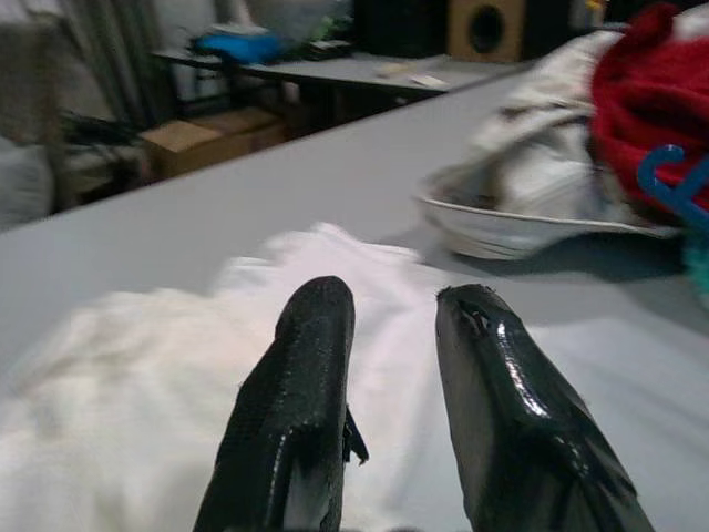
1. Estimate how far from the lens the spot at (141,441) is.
0.167 m.
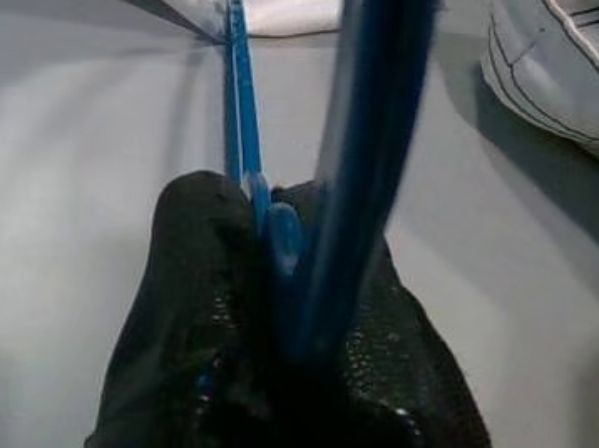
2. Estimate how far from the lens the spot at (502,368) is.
0.190 m.
